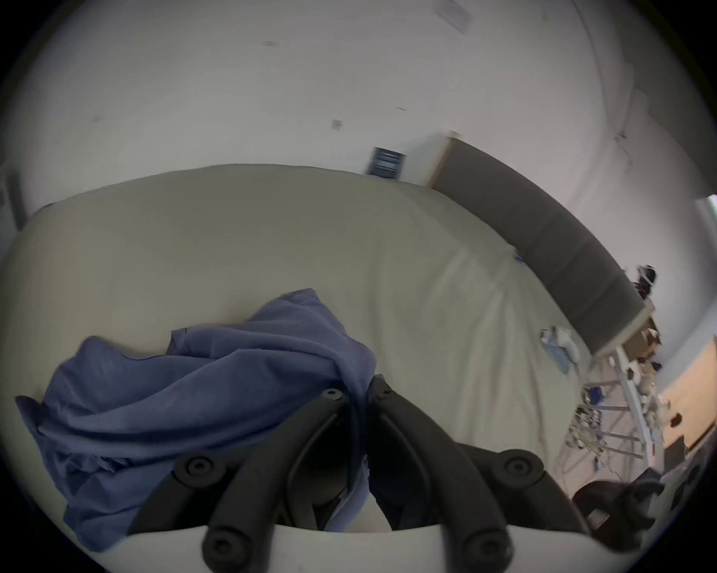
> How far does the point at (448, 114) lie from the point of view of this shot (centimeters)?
approximately 89.7 cm
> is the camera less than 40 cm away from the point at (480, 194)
nope
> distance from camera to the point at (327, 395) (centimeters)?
approximately 8.8 cm
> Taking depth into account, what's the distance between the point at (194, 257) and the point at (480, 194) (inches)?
approximately 37.0 in
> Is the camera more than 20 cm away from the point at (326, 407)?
nope
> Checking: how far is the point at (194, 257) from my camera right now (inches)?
approximately 11.1 in
